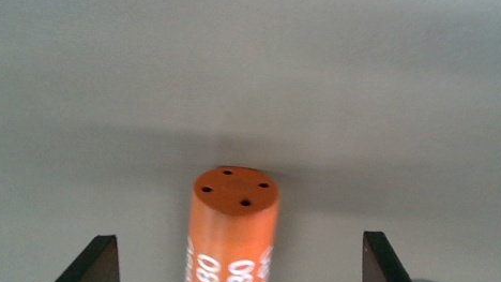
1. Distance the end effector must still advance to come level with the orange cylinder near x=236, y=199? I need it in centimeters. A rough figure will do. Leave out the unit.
4
